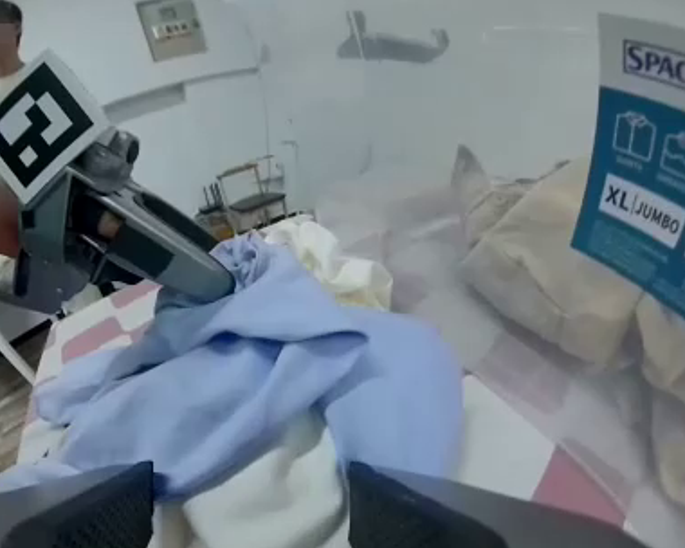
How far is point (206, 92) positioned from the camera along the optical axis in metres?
1.919

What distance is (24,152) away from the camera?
7.2cm

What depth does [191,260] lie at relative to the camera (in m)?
0.151

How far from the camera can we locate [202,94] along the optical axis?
190.8 centimetres

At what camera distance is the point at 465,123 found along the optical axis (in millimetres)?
1407

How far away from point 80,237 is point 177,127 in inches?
93.84

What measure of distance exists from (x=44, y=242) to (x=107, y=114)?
2367 millimetres

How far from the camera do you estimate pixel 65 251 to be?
0.359 feet

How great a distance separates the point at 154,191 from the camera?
1890 millimetres

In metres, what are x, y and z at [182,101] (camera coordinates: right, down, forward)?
(-1.135, -1.457, 1.825)

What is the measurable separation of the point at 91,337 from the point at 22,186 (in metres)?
0.227

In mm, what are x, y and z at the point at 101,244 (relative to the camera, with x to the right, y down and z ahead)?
(-141, -26, 124)

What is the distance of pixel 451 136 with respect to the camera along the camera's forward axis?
1.494 meters

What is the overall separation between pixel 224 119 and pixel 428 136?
1.603m

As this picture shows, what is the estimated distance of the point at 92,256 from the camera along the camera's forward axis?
0.128 m

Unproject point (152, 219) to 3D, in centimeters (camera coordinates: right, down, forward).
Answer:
(-11.3, -4.0, 14.2)
